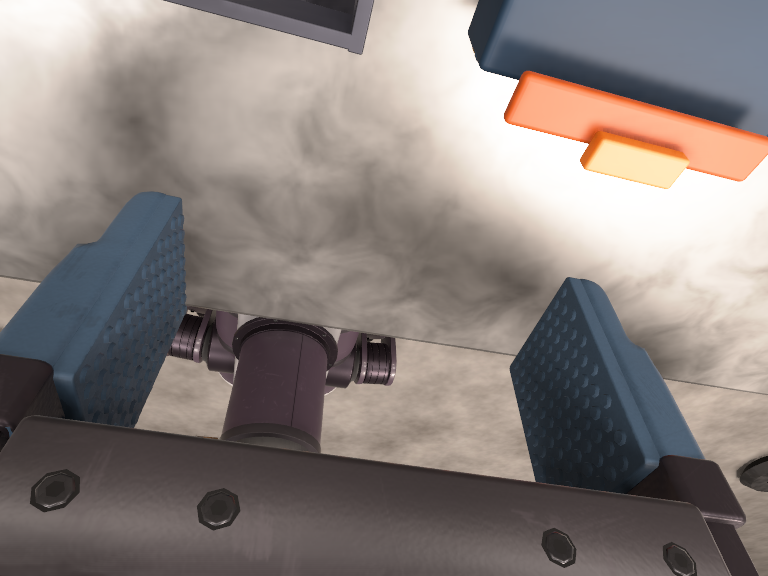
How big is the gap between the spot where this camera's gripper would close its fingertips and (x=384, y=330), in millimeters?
375

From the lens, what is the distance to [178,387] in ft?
6.92

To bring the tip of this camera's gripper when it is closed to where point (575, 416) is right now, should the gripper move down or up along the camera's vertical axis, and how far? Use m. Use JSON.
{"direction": "down", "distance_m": 0.027}

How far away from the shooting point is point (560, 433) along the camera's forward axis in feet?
0.38

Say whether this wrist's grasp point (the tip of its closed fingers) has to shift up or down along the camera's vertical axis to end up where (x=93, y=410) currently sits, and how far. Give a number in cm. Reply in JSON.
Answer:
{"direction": "down", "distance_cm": 1.9}

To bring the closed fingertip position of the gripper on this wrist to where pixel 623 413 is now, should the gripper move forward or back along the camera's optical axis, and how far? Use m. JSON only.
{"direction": "back", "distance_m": 0.036}

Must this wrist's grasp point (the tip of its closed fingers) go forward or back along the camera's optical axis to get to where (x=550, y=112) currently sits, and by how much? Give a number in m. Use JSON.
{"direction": "forward", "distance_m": 0.102}

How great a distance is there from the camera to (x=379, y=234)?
41.3cm

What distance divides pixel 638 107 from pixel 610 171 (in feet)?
0.10

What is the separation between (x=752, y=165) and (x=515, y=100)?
0.441 ft

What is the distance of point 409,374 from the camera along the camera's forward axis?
205.9cm

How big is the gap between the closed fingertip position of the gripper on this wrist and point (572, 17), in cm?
18.0

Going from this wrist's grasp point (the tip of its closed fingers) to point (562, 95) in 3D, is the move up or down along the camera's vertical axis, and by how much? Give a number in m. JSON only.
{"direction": "up", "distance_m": 0.091}

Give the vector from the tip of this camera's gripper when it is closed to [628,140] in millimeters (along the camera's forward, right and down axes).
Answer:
(108, 123, -73)

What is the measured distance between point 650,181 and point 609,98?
50 millimetres

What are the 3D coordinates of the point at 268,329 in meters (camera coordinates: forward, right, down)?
(0.864, -0.202, 0.073)

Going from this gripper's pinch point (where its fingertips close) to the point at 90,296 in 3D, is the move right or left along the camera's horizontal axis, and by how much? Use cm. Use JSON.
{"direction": "left", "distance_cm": 4.6}

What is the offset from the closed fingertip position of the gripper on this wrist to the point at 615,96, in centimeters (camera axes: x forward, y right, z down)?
(10.0, 11.2, -9.1)

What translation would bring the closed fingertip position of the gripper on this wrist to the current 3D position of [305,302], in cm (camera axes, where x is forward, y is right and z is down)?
(34.1, -7.1, 1.2)

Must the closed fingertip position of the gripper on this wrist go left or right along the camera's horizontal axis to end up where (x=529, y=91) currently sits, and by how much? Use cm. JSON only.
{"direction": "right", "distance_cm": 7.1}
